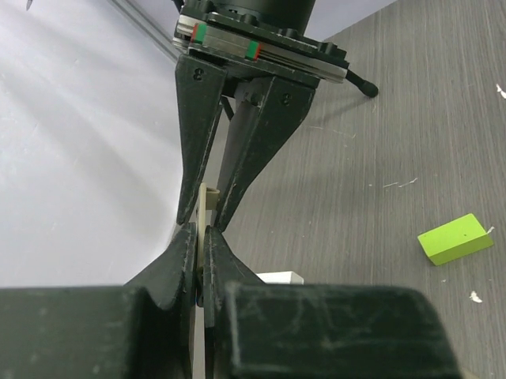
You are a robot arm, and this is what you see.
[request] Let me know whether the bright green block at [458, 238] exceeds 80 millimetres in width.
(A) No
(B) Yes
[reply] A
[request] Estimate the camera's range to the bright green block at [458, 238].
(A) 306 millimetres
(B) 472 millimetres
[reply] A
